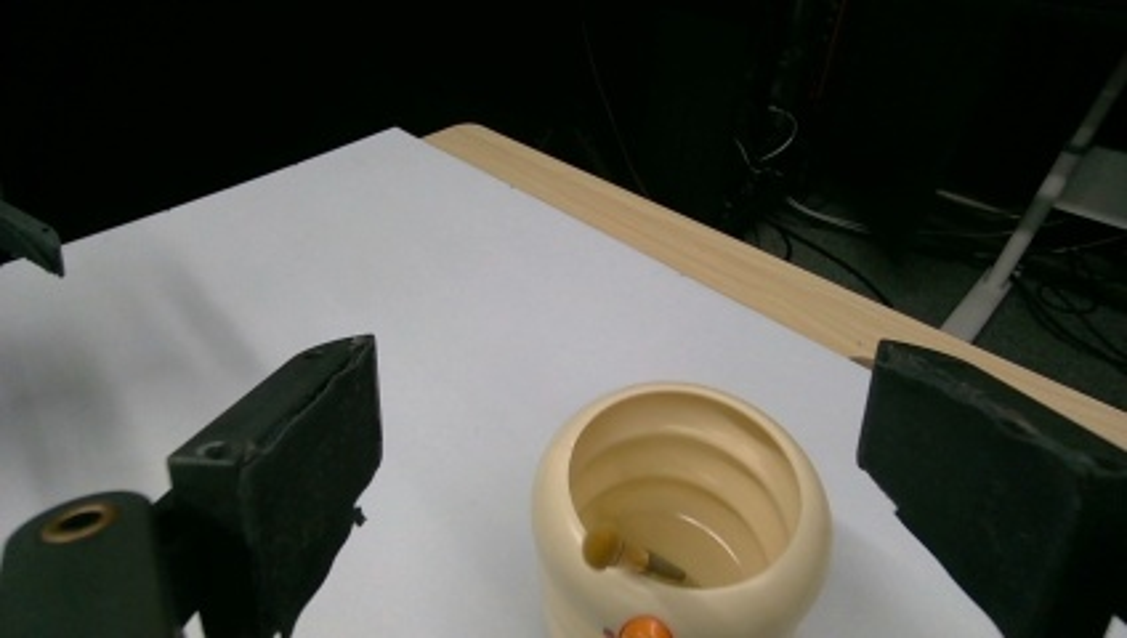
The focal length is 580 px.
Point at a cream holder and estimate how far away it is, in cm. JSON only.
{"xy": [671, 463], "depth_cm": 25.2}
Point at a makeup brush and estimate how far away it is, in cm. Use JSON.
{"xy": [612, 556], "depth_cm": 17.1}
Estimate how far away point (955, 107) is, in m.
1.228
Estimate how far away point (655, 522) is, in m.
0.277
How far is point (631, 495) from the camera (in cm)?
26.7
